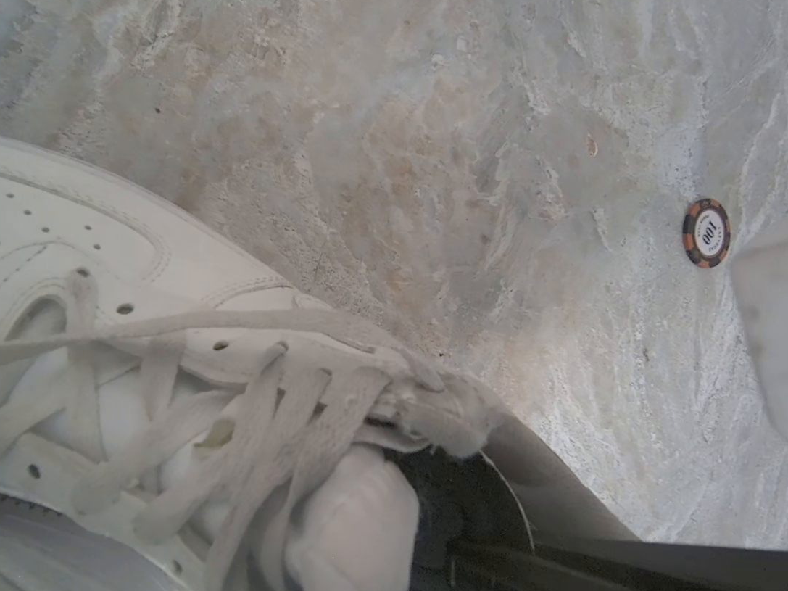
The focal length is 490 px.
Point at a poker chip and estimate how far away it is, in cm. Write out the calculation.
Location: (706, 233)
Endpoints: (706, 198), (706, 267)
Size in the image = 267 − 198 = 69 px
Actual size ≈ 4.0 cm
Distance from the camera = focal length × actual size ÷ size in the image = 490 × 4.0 ÷ 69 = 28.4 cm
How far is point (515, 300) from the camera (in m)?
0.248
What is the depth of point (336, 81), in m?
0.208
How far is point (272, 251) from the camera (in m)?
0.201
